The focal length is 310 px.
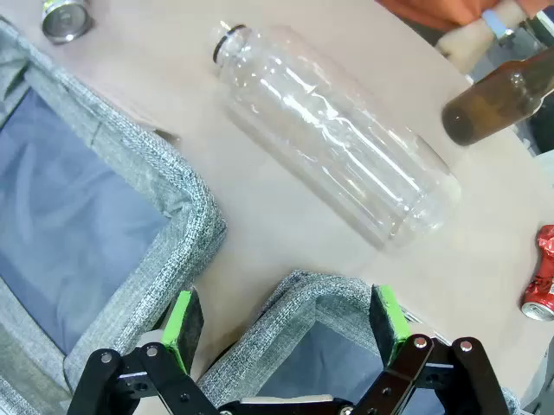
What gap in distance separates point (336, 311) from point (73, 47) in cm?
37.5

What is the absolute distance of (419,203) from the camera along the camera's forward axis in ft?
0.941

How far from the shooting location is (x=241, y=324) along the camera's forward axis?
0.247m

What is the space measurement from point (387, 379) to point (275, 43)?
306 mm

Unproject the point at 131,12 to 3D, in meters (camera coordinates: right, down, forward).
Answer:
(-0.162, -0.224, 0.269)

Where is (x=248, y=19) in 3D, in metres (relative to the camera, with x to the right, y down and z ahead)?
(-0.030, -0.207, 0.287)

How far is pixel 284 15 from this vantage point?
0.962 ft

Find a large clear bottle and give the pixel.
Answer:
[338,148]

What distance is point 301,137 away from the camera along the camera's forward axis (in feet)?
0.908

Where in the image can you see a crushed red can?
(542, 277)

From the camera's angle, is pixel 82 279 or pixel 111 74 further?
pixel 111 74

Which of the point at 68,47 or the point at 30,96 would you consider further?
the point at 68,47

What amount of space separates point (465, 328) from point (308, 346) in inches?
7.09

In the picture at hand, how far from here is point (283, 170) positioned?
270 millimetres

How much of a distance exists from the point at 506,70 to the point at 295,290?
10.40 inches

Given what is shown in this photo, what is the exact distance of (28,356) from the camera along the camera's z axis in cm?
19.0

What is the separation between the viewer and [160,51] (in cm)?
26.8

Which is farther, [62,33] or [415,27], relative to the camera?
[415,27]

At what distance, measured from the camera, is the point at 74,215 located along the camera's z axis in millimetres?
233
